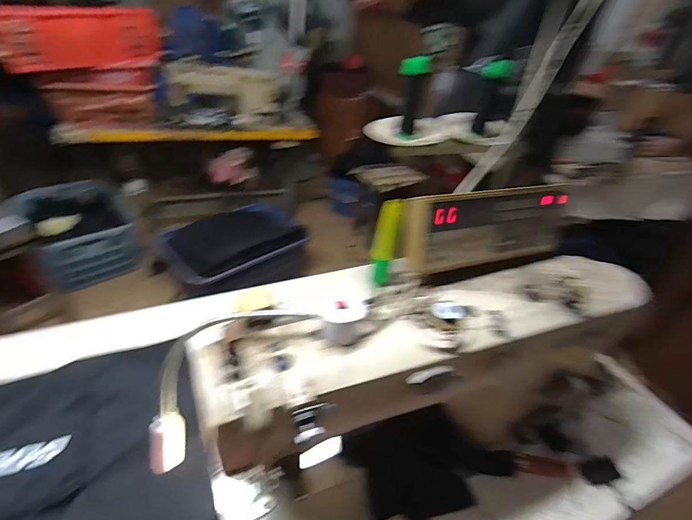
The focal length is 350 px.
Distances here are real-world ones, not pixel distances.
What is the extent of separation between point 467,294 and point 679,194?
1.72 m

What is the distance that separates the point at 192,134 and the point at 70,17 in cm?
47.6

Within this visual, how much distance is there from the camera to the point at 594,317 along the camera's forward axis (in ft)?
1.26

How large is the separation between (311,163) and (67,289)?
154.2cm

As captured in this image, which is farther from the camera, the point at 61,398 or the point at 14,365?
the point at 14,365

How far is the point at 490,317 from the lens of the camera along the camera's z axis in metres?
0.35

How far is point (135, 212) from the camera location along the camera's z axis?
1.67 m

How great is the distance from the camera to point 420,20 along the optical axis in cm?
239.6

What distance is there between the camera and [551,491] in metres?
0.46

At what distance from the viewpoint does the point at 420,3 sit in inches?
90.46

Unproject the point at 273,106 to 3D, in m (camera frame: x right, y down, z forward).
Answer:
(-0.319, -0.676, 1.557)

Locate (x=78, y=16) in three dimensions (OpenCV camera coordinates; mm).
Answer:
(-854, -778, 1126)

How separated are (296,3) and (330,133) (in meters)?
0.77

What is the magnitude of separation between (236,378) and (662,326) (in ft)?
4.79

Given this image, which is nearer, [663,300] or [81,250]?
[663,300]

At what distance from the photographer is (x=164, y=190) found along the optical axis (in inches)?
84.06

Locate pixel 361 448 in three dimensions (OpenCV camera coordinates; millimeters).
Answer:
(21, 252, 471)

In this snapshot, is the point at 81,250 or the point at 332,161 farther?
the point at 332,161

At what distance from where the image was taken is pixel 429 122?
23.50 inches

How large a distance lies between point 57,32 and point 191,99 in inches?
17.10

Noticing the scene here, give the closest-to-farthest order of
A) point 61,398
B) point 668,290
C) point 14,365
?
1. point 61,398
2. point 14,365
3. point 668,290

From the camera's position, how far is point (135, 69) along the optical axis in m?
1.20

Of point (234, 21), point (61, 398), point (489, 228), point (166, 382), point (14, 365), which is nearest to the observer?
point (166, 382)
